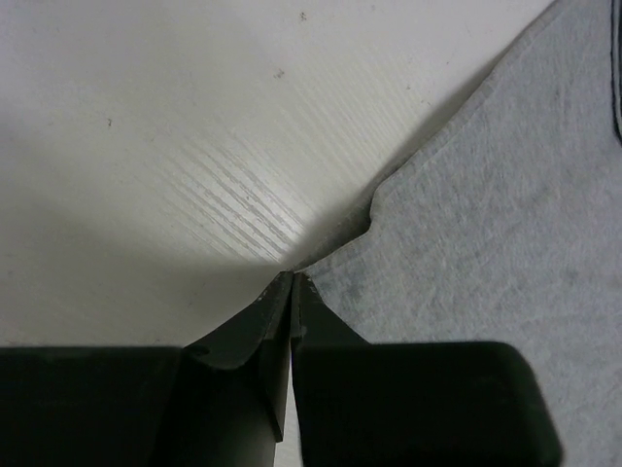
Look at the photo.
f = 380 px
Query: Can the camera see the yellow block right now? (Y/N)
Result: N.
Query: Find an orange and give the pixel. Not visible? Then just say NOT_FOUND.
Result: NOT_FOUND
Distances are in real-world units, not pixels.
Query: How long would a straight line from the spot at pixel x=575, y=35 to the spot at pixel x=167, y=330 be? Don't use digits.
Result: Twenty-nine centimetres.
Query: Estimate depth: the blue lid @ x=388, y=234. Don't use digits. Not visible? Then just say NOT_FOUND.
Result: NOT_FOUND
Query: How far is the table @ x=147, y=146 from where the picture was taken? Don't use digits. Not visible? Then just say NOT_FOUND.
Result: Twelve centimetres.
